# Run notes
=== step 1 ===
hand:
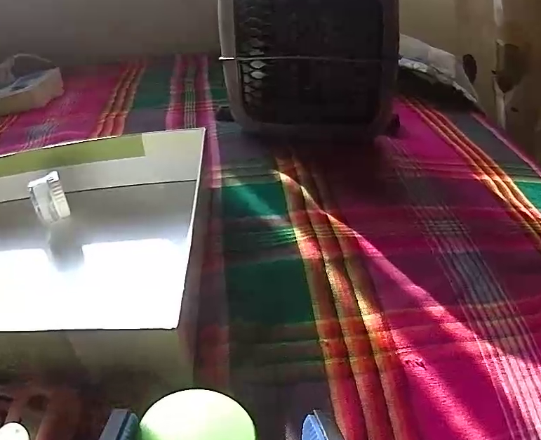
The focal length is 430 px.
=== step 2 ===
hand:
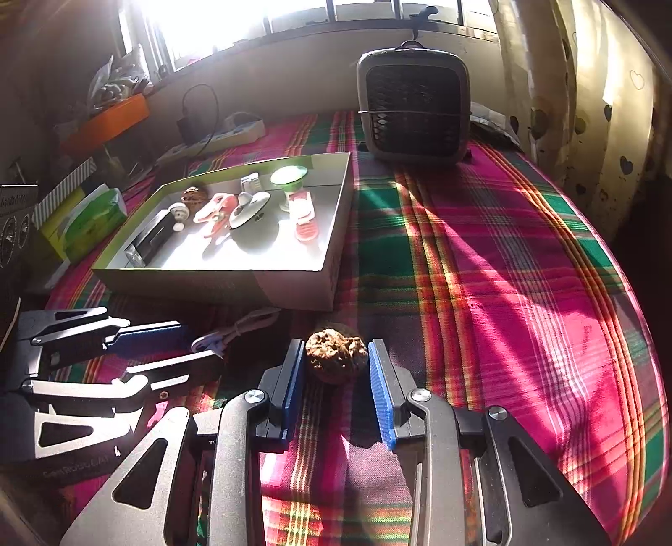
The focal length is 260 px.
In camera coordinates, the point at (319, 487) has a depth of 3.5 inches.
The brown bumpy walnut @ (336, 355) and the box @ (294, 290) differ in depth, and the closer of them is the brown bumpy walnut.
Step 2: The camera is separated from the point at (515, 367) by 4.3 inches.
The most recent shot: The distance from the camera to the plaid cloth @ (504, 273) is 5.9 inches.
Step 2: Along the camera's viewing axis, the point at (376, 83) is 7.8 inches out.
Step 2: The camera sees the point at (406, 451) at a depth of 2.6 inches.
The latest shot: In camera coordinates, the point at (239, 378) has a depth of 5.1 inches.
